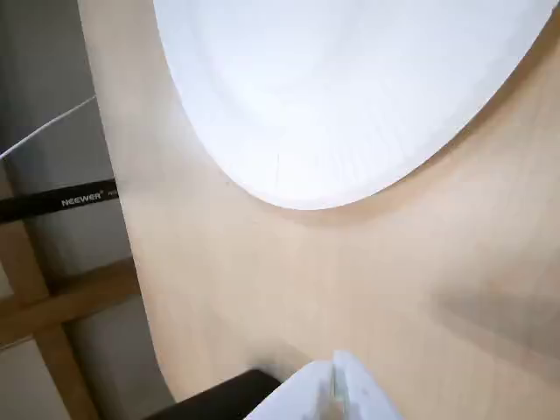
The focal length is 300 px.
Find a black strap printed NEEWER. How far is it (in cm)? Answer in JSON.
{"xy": [60, 201], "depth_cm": 36.9}
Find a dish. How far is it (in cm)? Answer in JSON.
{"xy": [351, 96], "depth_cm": 10.4}
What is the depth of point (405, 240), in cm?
11.0
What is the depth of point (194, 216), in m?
0.226
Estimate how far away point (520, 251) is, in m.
0.087
